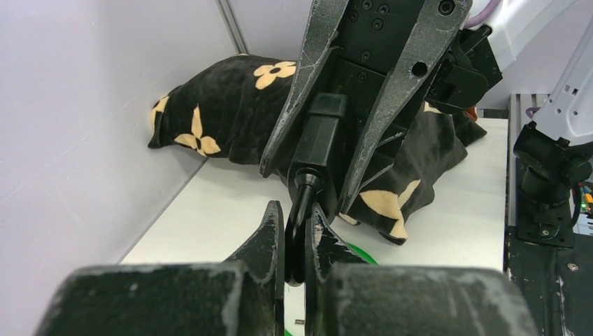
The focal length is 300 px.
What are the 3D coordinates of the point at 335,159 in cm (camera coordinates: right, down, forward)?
(1.5, -0.4, 13.5)

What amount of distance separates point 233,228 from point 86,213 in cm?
30.1

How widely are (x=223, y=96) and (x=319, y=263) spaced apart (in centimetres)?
63.1

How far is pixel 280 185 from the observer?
0.695m

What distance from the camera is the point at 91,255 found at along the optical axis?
629mm

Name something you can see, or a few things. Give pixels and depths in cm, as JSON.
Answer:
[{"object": "plush black pillow", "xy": [231, 105], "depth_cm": 63.8}]

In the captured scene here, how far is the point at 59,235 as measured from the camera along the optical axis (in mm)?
574

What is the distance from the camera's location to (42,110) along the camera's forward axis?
529mm

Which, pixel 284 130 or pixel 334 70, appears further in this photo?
pixel 334 70

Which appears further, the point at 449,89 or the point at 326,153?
the point at 449,89

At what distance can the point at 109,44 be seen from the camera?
0.609 metres

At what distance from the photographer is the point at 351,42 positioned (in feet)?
0.573

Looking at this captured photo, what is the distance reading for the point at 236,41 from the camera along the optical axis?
2.987 feet

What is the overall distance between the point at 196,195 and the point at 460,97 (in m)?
0.638

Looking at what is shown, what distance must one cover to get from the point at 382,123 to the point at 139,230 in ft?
2.414

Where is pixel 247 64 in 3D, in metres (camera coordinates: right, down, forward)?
(-0.124, -0.241, 0.691)

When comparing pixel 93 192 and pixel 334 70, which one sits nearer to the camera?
pixel 334 70

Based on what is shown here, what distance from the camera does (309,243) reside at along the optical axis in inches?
3.68
